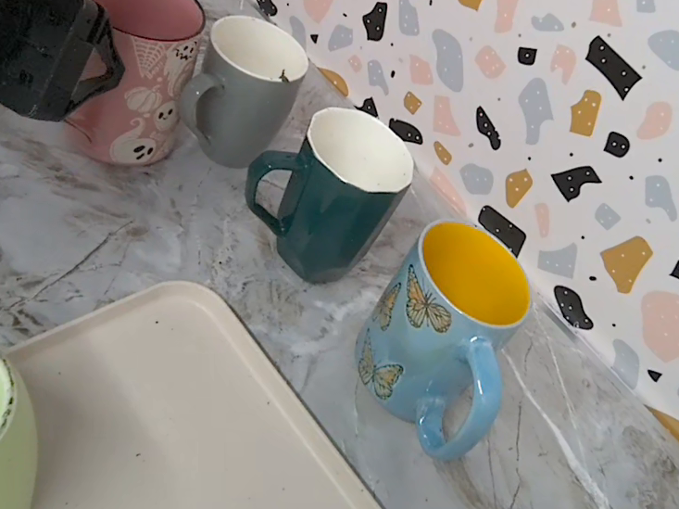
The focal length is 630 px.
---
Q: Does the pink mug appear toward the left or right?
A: left
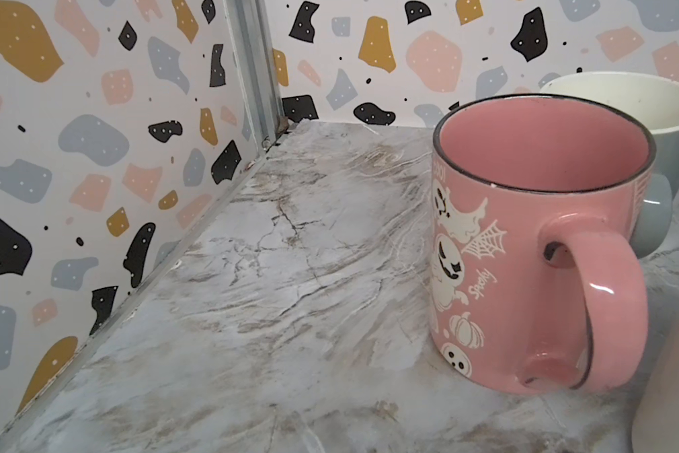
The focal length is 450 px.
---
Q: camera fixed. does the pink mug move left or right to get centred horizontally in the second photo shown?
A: left
